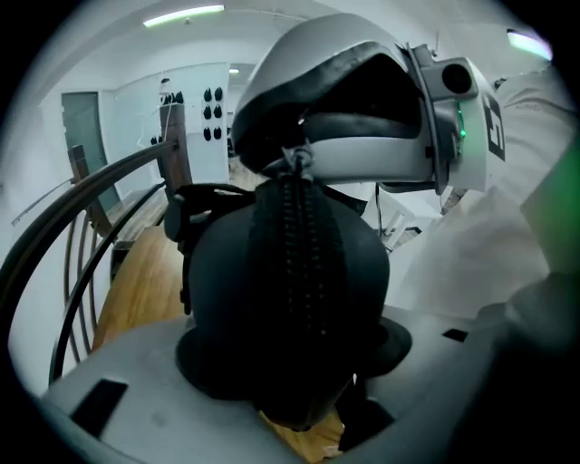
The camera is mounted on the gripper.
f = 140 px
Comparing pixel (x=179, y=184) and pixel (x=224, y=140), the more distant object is pixel (x=224, y=140).
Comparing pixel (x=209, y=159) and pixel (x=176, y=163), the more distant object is pixel (x=209, y=159).
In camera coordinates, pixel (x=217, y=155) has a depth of 7.5 ft.
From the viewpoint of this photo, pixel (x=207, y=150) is 7.1 ft away.
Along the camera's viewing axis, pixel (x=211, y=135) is 6.6 ft out.
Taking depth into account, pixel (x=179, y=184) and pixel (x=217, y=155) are 6.1 ft apart.
